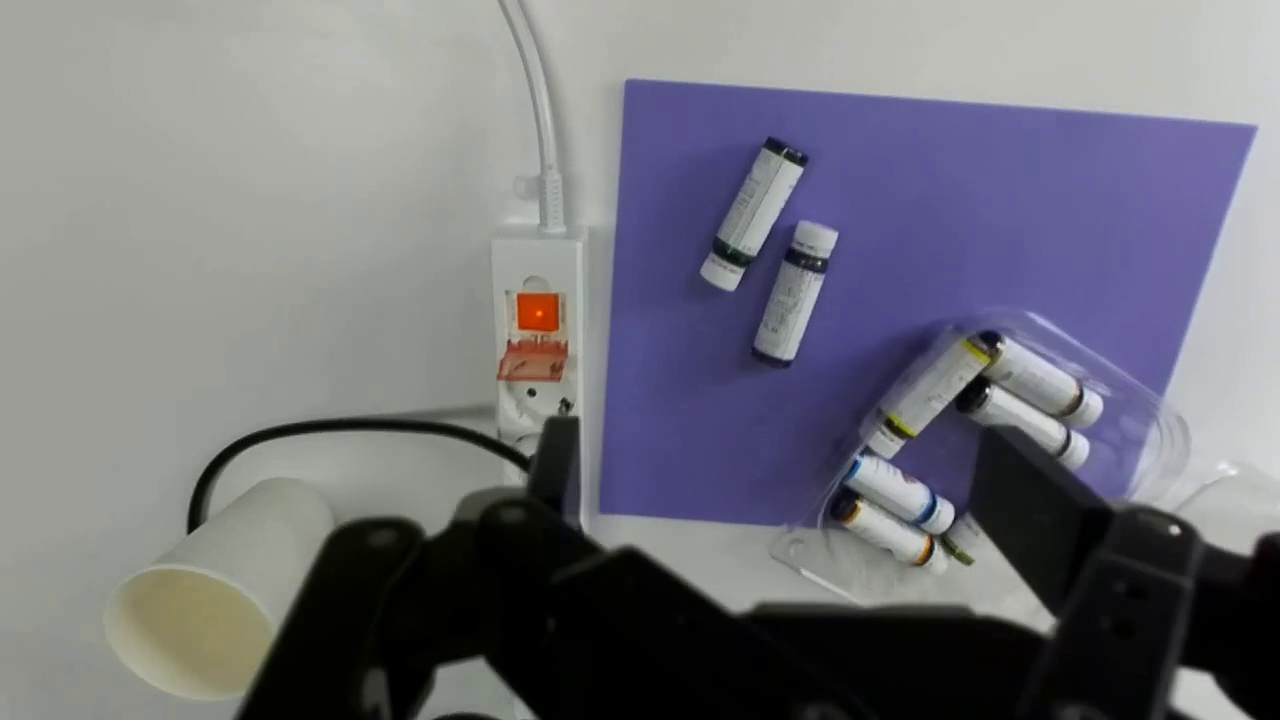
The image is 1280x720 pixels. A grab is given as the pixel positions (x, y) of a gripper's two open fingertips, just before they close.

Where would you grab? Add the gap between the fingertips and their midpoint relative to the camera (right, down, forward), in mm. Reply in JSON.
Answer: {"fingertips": [[675, 230], [828, 192]], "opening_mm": 83, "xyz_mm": [57, -81, 392]}

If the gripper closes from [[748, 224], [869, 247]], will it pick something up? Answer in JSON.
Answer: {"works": false, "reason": "blocked"}

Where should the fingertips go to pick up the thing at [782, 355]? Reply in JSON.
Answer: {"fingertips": [[751, 281], [827, 302]]}

